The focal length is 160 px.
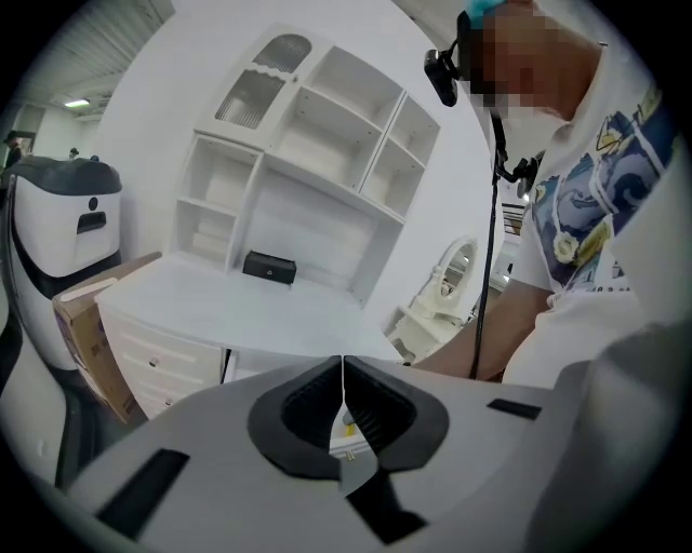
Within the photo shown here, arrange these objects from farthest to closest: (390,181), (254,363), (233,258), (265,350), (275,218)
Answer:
(390,181)
(275,218)
(233,258)
(254,363)
(265,350)

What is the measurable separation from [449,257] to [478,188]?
745 mm

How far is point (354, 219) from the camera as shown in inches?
34.58

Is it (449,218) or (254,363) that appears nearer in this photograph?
(254,363)

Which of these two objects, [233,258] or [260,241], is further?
[260,241]

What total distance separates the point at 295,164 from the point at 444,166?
106.7 centimetres

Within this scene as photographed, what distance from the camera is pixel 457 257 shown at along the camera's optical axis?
1351mm

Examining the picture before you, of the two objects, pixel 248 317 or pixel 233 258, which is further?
pixel 233 258

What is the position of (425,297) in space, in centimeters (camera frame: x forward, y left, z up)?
(129.4, -69.0, -17.9)

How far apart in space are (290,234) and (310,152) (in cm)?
42.8

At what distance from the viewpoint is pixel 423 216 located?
1015 mm

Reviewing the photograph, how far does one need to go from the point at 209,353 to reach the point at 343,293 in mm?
729

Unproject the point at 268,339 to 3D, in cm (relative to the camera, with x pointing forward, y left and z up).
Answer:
(39.3, 19.9, -16.7)

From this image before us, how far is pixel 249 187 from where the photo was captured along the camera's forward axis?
48.3 centimetres

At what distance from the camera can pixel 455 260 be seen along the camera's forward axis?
53.52 inches

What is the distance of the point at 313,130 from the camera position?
63.5 centimetres

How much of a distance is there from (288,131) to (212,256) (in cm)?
69.8

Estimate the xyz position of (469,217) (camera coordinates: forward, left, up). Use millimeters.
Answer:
(1212, -1134, 533)

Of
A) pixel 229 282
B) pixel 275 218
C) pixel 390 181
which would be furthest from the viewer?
pixel 390 181

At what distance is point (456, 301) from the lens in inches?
59.04

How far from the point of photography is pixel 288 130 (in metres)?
0.60

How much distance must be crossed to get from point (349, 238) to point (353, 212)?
5.74 inches

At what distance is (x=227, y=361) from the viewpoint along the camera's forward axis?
0.35 meters
